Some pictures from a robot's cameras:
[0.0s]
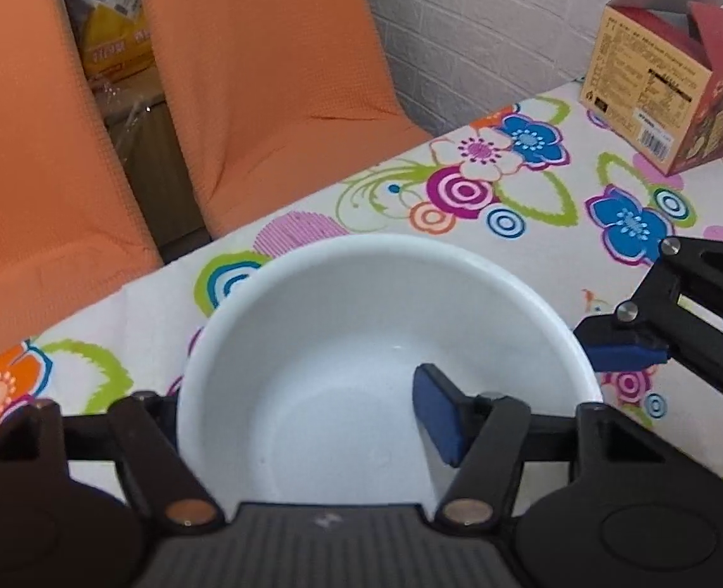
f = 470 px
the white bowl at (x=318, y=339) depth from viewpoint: 147 mm
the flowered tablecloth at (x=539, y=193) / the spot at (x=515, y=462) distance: 282 mm
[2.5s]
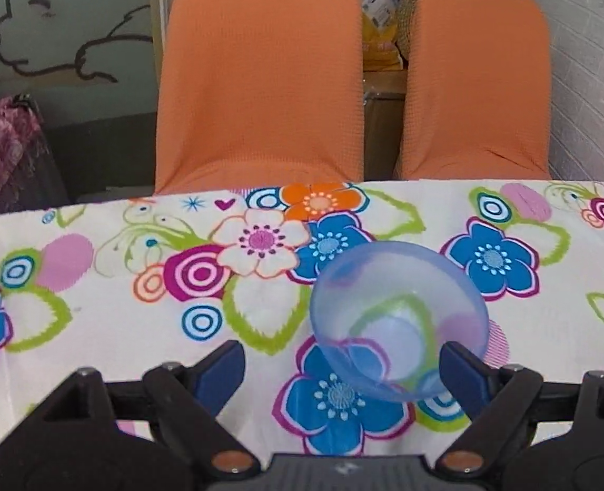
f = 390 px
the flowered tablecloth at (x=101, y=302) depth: 247 mm
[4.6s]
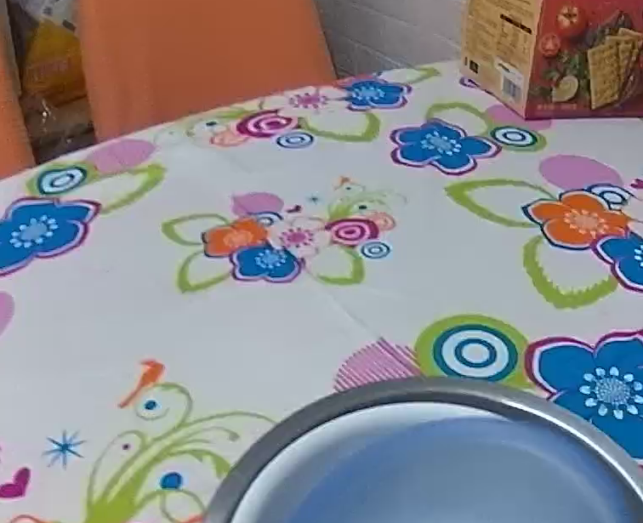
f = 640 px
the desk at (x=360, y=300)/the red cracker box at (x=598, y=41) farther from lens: the red cracker box
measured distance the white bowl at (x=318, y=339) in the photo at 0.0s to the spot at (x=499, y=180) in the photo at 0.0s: 234 mm
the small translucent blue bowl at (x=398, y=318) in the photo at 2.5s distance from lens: 226 mm
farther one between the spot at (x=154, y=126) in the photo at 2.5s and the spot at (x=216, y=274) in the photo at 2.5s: the spot at (x=154, y=126) in the photo at 2.5s
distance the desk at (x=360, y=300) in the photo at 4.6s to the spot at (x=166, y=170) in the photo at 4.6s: 196 mm
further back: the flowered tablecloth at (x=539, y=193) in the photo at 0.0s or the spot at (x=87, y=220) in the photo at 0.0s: the spot at (x=87, y=220) in the photo at 0.0s
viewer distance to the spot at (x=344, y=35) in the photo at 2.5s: 601 mm
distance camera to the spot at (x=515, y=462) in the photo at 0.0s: 79 mm
